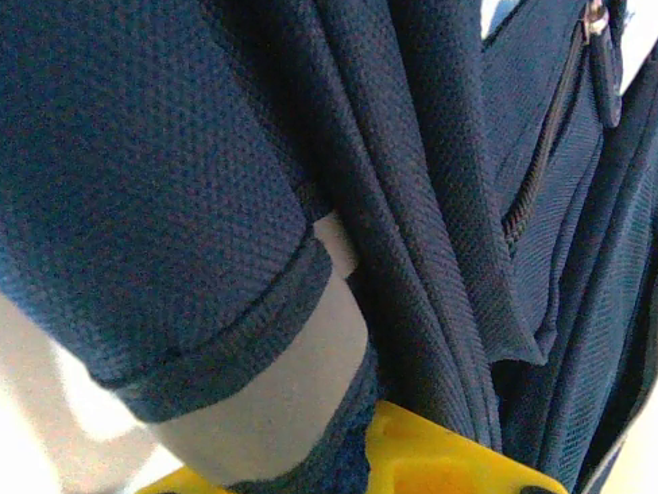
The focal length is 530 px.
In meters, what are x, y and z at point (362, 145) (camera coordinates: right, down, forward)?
(0.005, -0.014, 0.075)

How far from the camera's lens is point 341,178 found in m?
0.076

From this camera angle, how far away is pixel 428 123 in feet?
0.295

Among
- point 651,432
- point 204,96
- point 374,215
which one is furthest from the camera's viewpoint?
point 651,432

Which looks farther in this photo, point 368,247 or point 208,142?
point 368,247

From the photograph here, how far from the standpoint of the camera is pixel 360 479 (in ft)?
0.215

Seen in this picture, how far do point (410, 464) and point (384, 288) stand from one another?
2.7 cm

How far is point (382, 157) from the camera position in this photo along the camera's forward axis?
7.8 centimetres

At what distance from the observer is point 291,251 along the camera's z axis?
6.3cm

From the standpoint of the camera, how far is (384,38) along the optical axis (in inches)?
2.90

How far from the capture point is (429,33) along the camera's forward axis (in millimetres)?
80

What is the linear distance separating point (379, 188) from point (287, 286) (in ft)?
0.085

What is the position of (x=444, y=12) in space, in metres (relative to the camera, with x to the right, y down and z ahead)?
(0.018, -0.036, 0.079)

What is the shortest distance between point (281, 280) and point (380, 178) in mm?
26

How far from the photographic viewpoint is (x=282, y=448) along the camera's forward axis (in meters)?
0.063

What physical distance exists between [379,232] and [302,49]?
0.029m

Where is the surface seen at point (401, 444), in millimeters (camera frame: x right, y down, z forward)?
(10, 28, 76)

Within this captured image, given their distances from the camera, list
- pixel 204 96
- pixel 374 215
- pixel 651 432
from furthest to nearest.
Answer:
pixel 651 432
pixel 374 215
pixel 204 96

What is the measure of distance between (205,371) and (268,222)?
0.058 ft

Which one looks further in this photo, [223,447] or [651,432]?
[651,432]

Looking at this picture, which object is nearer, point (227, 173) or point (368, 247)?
point (227, 173)

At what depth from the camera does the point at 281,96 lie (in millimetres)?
70

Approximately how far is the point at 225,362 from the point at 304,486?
0.019m
